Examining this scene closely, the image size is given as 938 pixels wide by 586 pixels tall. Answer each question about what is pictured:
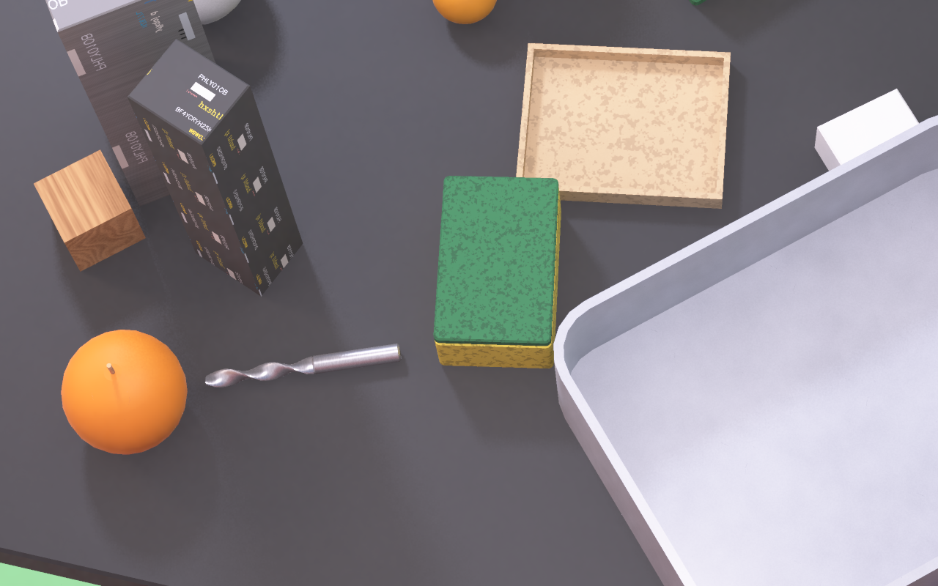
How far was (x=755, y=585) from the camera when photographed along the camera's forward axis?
1303 millimetres

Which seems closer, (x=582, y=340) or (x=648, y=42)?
(x=582, y=340)

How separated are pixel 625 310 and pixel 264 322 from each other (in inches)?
7.96

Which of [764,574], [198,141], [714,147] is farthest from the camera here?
[714,147]

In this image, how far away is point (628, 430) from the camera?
4.398ft

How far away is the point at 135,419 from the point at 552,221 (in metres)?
0.246

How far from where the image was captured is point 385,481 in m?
1.342

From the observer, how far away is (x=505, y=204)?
1.354 metres

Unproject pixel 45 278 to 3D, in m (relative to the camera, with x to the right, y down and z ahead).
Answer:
(-0.237, -0.008, 1.402)

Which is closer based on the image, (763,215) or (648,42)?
(763,215)

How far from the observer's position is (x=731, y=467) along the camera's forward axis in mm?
1328

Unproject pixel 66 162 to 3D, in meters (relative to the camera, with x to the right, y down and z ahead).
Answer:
(-0.230, -0.075, 1.428)

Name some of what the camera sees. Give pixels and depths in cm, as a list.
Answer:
- cube (89, 210): 137.0 cm
- box (217, 165): 123.7 cm

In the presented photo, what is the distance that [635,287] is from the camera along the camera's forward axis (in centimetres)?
131.1

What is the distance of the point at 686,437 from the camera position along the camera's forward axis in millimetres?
1337

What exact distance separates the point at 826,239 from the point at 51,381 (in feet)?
1.421

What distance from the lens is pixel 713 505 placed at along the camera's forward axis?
132.1 cm

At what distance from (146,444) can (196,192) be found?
14.2 centimetres
